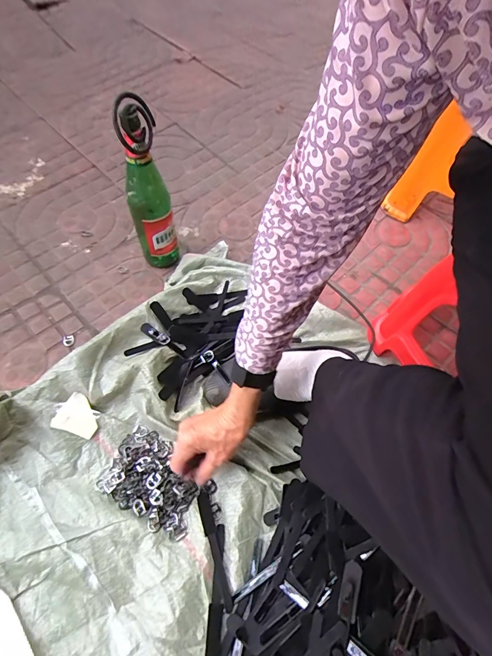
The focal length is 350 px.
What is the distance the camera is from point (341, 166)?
10.31 inches

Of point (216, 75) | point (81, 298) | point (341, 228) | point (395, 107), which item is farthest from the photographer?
point (216, 75)

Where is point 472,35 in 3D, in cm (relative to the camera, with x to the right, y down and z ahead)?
(10.9, -14.1, 16.8)

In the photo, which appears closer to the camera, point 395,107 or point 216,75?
point 395,107

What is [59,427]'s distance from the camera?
0.502 metres

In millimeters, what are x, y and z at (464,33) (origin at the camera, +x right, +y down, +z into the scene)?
(106, -142, 169)

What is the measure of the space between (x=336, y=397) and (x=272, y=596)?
0.269 m

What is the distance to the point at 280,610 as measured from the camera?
1.328 ft

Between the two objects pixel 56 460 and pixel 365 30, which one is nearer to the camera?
pixel 365 30

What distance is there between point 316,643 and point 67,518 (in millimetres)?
334

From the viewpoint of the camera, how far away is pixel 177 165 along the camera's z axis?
2.719 ft

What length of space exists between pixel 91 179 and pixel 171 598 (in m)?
0.797

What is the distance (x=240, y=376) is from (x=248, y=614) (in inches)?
11.30

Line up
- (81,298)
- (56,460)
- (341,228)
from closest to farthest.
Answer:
(341,228) < (56,460) < (81,298)

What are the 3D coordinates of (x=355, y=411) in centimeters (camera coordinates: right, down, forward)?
(9.3, 7.1, 29.5)

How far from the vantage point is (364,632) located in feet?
1.211

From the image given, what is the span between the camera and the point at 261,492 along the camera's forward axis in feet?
1.615

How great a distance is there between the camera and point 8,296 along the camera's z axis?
2.086 feet

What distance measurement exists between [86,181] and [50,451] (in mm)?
576

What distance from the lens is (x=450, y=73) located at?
0.187m

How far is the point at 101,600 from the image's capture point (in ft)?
1.403

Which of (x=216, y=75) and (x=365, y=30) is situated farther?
(x=216, y=75)

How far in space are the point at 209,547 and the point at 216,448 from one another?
0.469 feet
